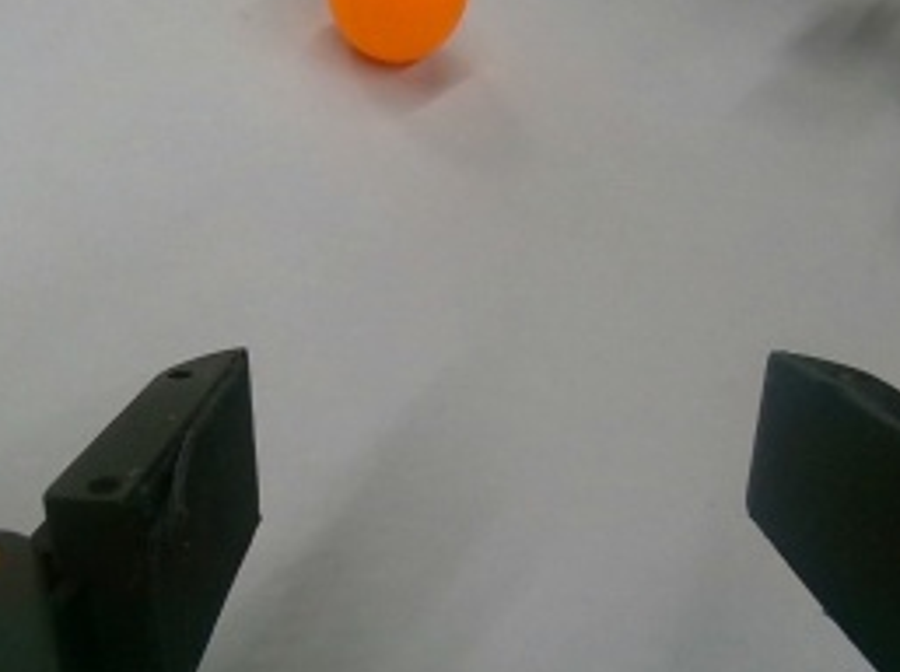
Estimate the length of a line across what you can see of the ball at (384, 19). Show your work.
Real span ≈ 3.5 cm
Edges: (334, 19), (460, 19)
Apparent span = 460 − 334 = 126 px
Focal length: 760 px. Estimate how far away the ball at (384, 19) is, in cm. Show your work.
Depth = focal length × real span / apparent span = 760 × 3.5 / 126 = 21.1 cm
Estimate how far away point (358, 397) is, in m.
0.162
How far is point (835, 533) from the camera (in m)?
0.085
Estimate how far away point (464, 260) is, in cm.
19.0
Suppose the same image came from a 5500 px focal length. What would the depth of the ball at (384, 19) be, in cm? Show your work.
Depth = focal length × real span / apparent span = 5500 × 3.5 / 126 = 152.8 cm
